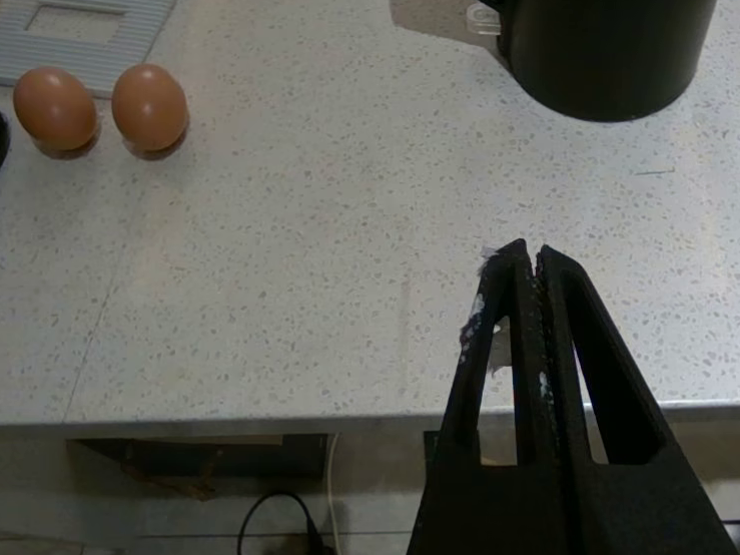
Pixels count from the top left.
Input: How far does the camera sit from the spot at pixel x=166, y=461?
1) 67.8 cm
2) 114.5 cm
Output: 2) 114.5 cm
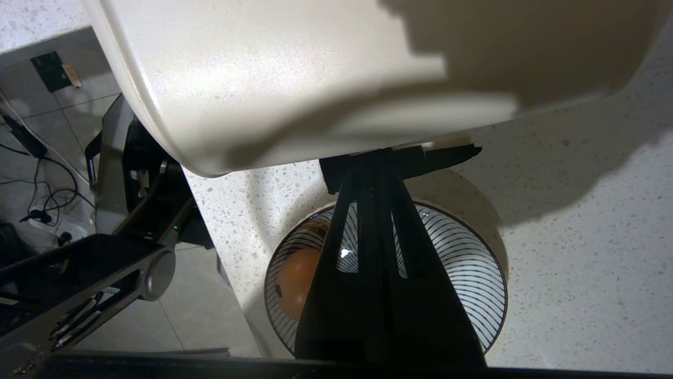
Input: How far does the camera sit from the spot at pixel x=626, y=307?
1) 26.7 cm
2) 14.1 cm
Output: 1) 26.7 cm
